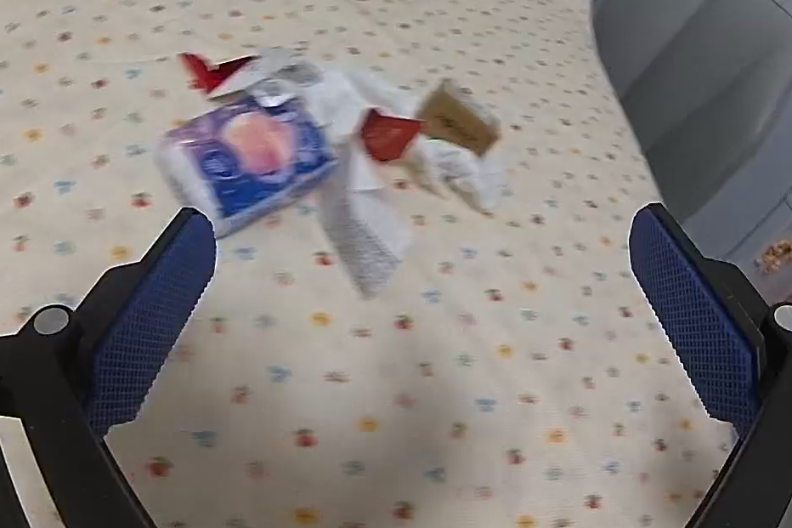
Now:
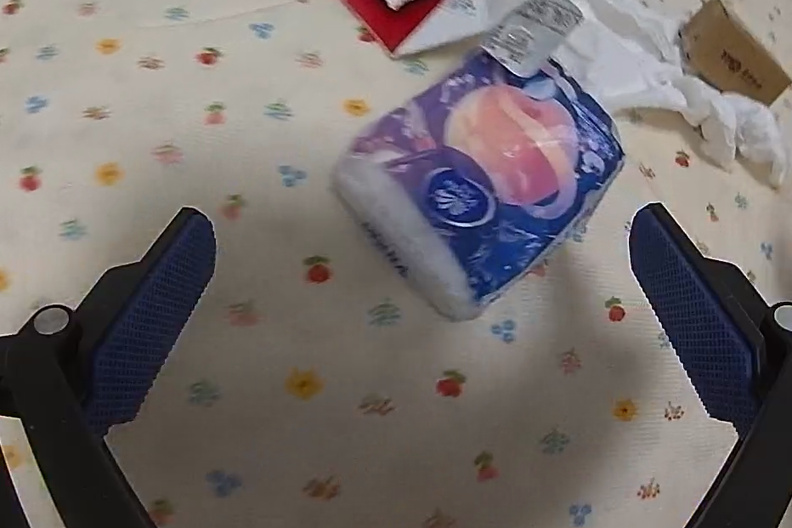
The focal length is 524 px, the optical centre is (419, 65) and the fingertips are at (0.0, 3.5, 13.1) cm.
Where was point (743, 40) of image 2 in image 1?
[457, 105]
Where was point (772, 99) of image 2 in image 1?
[484, 150]
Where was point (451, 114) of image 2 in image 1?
[225, 124]
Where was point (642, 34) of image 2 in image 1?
[383, 101]
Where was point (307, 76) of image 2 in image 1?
[154, 102]
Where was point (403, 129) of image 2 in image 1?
[195, 129]
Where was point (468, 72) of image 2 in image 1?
[240, 103]
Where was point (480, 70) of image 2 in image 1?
[247, 103]
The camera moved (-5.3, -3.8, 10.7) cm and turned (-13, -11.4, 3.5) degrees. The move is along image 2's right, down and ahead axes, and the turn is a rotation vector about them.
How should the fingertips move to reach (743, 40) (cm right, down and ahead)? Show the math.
In image 1: (457, 105)
Lens distortion: too large to triangulate
Depth: about 18.3 cm
Right of the camera: about 13.1 cm
Down from the camera: about -1.0 cm
Offset = (right, down, depth) - fingertips = (13.1, -1.0, 18.3) - (0.0, 3.5, 13.1) = (13.1, -4.5, 5.2) cm
Between the fingers? no
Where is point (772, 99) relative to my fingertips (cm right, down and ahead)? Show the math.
In image 1: (484, 150)
Lens distortion: too large to triangulate
Depth: about 18.8 cm
Right of the camera: about 15.2 cm
Down from the camera: about 1.5 cm
Offset = (right, down, depth) - fingertips = (15.2, 1.5, 18.8) - (0.0, 3.5, 13.1) = (15.2, -2.0, 5.7) cm
Between the fingers? no
